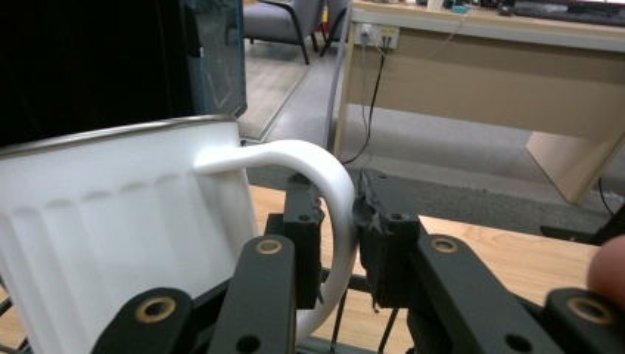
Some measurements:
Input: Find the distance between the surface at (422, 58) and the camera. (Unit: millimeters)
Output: 1341
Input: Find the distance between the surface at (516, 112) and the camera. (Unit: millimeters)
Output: 1418
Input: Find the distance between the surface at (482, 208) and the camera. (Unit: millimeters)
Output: 1518
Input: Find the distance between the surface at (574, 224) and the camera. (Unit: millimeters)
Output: 1467
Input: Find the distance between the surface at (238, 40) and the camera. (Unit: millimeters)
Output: 1796
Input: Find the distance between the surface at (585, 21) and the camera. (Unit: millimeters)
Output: 1332
